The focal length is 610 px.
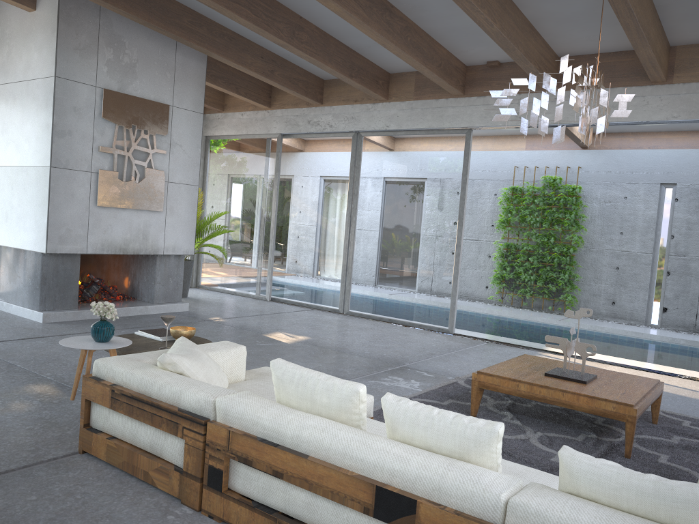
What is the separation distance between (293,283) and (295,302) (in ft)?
1.02

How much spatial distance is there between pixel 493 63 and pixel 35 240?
228 inches

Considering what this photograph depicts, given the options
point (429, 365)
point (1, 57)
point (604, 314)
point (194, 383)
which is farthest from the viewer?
point (604, 314)

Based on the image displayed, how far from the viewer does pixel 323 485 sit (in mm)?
2286

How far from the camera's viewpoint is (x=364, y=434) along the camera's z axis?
2.32 m

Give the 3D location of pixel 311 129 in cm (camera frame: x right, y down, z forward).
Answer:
(-59, -205, 936)

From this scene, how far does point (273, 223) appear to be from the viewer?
390 inches

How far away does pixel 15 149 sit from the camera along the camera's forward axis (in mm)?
7000

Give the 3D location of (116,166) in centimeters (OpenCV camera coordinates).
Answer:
(-275, -113, 715)

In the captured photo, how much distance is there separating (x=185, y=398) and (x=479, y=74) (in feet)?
20.6

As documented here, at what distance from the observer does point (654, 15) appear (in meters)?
5.65

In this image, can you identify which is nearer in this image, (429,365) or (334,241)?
(429,365)

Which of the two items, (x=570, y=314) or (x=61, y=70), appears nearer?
(x=570, y=314)

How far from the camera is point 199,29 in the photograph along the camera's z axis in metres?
7.22

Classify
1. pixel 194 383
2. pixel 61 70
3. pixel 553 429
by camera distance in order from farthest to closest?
1. pixel 61 70
2. pixel 553 429
3. pixel 194 383

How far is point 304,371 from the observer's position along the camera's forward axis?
2.66 m

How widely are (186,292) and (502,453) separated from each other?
6852 mm

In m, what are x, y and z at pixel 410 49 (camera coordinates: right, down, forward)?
(0.67, -2.34, 6.67)

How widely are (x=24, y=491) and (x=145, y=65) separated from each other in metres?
5.84

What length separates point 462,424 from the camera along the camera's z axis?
7.20 ft

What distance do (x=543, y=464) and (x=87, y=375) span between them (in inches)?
104

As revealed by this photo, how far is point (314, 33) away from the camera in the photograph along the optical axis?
7.12 metres

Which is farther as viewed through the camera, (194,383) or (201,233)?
(201,233)
